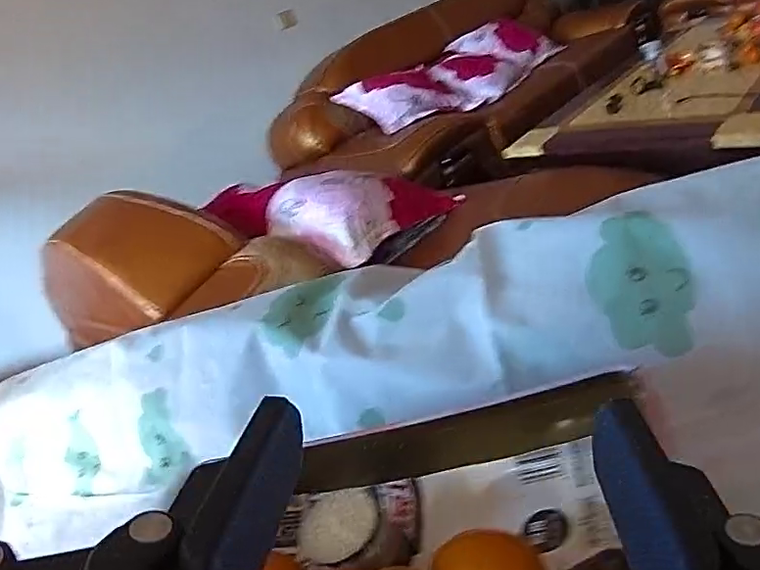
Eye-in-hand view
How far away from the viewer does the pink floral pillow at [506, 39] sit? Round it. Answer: about 294 cm
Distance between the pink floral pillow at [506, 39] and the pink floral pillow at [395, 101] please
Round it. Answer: about 89 cm
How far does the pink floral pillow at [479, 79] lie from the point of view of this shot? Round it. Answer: about 260 cm
